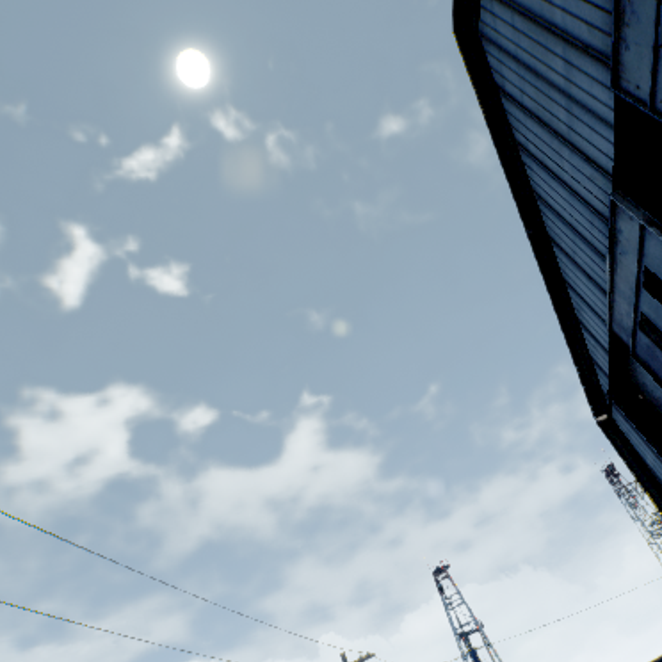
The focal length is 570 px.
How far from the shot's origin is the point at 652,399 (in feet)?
52.6

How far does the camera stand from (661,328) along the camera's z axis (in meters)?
12.3

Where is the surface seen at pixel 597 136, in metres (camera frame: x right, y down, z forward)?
(5.50, -3.89, 11.70)

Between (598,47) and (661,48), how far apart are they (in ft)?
6.33

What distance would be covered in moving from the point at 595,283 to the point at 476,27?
7065 mm

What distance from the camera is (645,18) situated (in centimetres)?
870

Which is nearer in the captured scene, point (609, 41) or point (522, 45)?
point (609, 41)

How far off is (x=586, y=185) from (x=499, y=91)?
3.93m

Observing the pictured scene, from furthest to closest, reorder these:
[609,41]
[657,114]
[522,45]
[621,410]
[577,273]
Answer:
[621,410] > [577,273] > [522,45] > [609,41] > [657,114]

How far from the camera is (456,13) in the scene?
48.7 feet

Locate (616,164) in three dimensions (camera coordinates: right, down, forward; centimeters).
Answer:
(575, -324, 1132)

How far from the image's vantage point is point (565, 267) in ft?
54.1

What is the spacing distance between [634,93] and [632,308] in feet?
17.6

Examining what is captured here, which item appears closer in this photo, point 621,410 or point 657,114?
point 657,114

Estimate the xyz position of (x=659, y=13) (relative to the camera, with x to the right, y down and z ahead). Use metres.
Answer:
(4.76, -4.49, 8.35)

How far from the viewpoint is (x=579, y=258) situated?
1525 centimetres

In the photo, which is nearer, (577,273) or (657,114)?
(657,114)

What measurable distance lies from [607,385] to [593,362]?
871 millimetres

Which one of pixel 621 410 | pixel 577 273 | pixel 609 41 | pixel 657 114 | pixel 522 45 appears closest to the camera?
pixel 657 114

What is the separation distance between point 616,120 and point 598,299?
231 inches

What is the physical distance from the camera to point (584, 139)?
12234 millimetres

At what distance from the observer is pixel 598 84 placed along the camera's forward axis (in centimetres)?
1087

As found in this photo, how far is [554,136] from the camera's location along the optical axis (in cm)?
1348
